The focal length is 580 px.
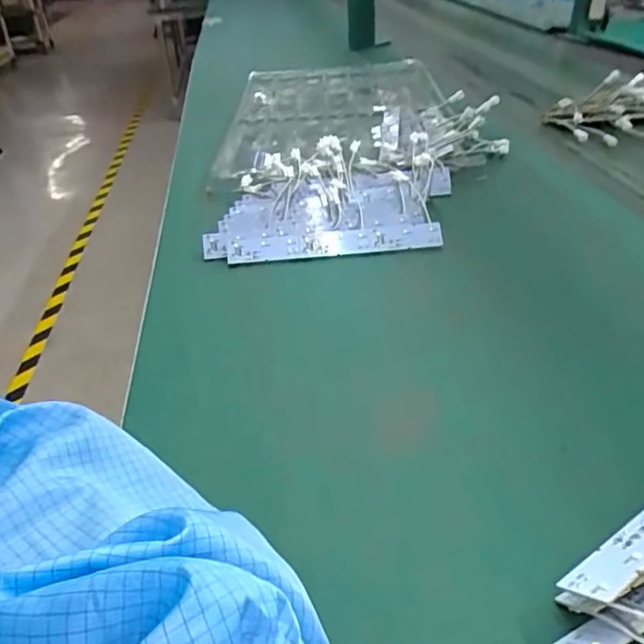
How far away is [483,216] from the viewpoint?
1.905 feet

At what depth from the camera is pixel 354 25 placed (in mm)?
1298

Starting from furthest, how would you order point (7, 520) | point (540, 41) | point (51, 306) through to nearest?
1. point (51, 306)
2. point (540, 41)
3. point (7, 520)

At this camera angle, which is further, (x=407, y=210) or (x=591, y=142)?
(x=591, y=142)

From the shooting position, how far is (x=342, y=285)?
0.527 metres

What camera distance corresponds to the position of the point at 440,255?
532 millimetres

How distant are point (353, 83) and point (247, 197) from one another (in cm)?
56.6

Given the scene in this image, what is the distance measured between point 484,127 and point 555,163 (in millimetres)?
94

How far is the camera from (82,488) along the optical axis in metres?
0.247

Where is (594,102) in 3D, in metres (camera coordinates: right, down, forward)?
(0.373, -0.300, 0.797)

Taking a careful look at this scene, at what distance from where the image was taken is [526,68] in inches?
55.09

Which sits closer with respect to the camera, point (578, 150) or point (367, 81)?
point (578, 150)

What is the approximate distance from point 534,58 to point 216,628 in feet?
4.950

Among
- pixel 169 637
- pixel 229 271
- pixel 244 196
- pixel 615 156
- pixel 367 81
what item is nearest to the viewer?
pixel 169 637

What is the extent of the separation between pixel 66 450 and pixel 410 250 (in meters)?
0.356

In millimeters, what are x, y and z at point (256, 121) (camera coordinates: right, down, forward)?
(-96, -297, 859)

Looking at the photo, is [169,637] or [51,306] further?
[51,306]

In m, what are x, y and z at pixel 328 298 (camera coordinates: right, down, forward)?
(0.006, -0.021, 0.526)

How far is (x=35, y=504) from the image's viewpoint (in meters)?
0.231

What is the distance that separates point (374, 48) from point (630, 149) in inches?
29.08

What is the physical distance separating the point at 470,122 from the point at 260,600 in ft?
2.149

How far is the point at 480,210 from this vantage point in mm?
595

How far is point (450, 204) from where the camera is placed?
1.998 ft
